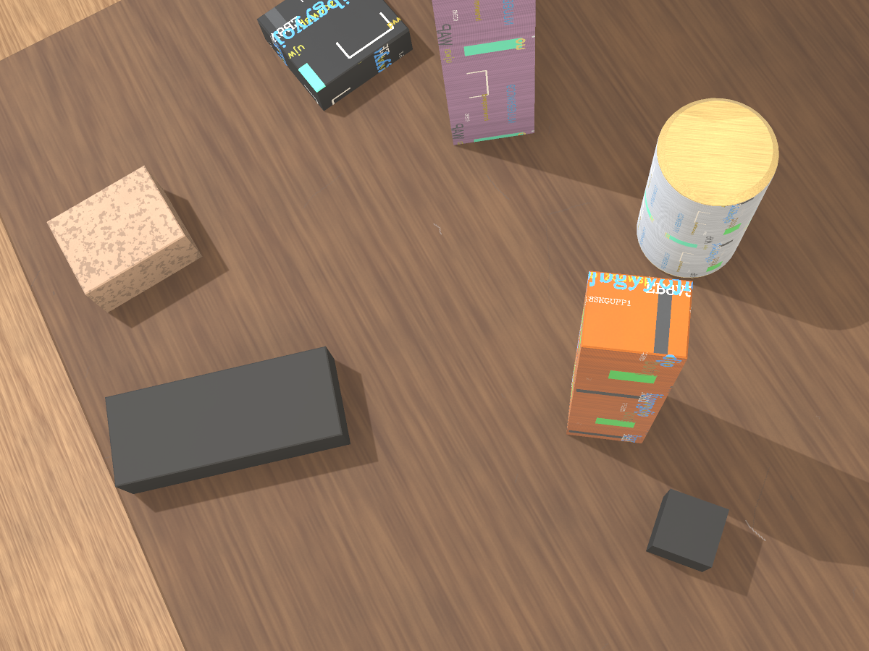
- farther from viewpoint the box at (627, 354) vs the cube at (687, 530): cube
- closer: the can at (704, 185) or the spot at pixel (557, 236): can at (704, 185)
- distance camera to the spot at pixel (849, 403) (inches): 25.2
